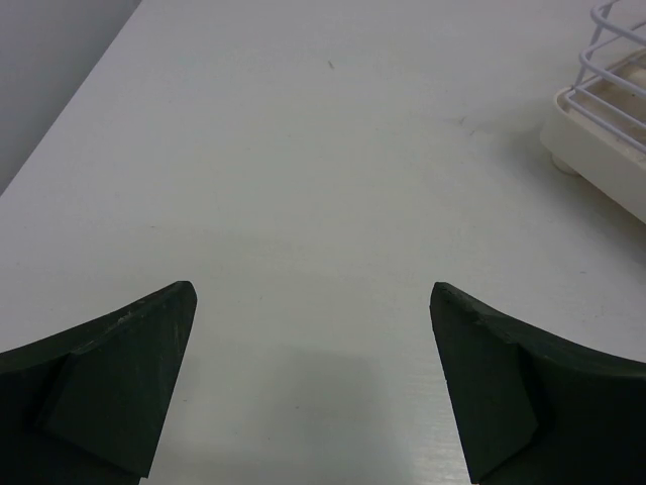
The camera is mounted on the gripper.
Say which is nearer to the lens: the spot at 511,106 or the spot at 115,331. the spot at 115,331
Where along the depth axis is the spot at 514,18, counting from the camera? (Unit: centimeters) around 41.4 cm
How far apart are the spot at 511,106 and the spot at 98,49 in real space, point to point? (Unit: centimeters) around 50.0 cm
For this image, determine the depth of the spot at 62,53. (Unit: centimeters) around 45.3 cm
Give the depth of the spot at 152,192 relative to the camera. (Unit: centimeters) around 29.4 cm
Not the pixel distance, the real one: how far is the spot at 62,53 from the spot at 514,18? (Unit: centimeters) around 50.8 cm
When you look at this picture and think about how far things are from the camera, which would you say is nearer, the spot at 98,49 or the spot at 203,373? the spot at 203,373
